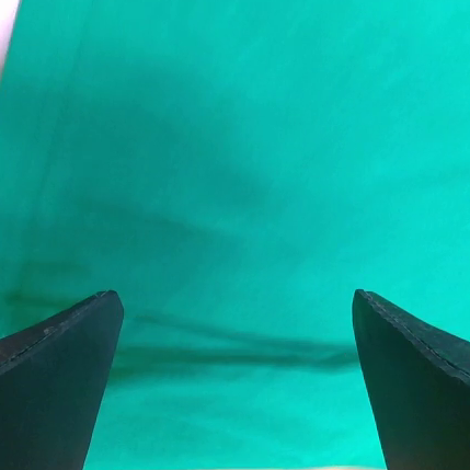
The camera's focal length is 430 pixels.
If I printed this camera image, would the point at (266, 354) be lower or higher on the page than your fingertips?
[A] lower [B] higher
[A]
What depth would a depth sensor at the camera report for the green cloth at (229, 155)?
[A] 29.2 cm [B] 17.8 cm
[B]
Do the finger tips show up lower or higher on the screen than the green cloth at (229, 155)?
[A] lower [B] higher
[A]
